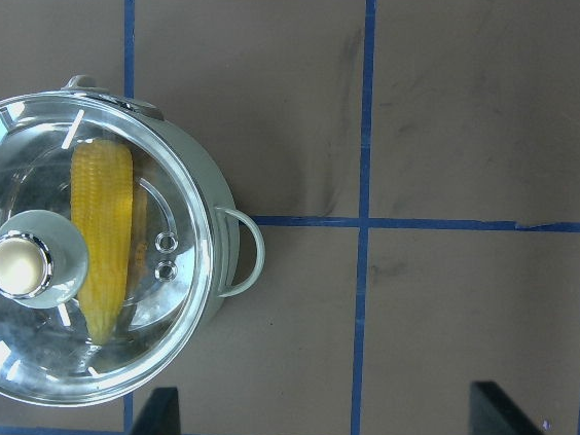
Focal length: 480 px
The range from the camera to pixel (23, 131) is 0.377 m.
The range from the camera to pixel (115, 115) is 0.359 m.
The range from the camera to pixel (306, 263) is 0.492 m.
